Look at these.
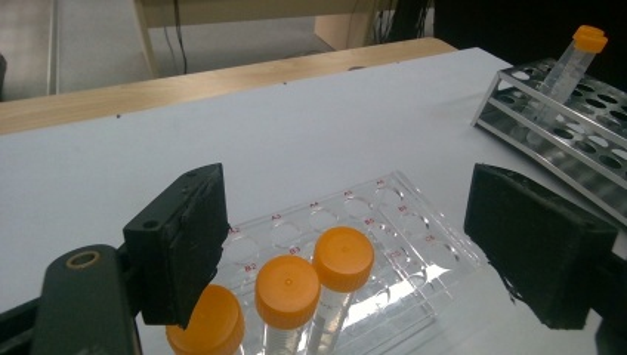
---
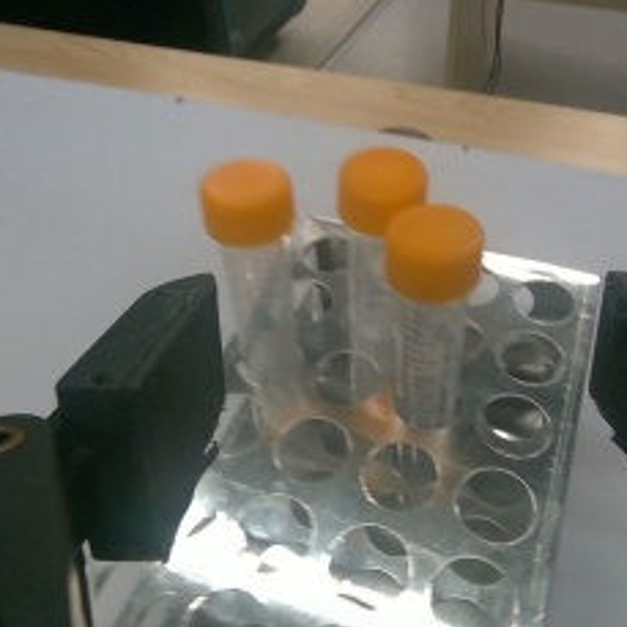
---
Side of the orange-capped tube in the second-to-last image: left.
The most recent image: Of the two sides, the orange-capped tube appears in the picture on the right.
